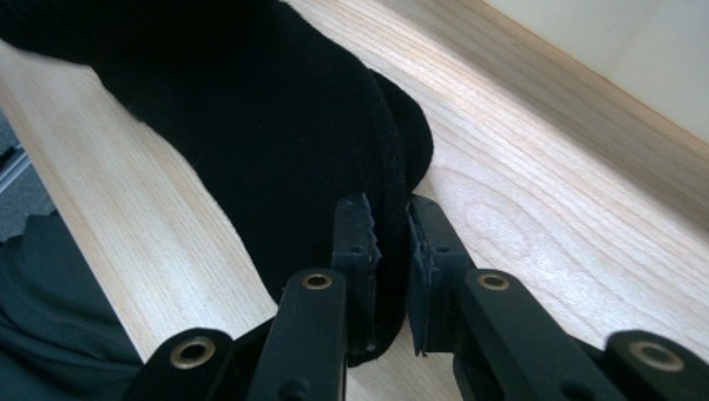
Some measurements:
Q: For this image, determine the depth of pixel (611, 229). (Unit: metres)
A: About 0.115 m from the camera.
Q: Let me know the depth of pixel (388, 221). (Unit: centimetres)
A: Somewhere near 9.0 cm.
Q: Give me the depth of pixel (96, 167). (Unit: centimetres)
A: Close to 17.5 cm.
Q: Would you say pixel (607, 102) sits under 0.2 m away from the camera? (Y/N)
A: Y.
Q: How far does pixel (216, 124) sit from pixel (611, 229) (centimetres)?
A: Straight line: 14.7 cm.
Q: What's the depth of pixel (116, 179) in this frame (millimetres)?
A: 170 mm or so.
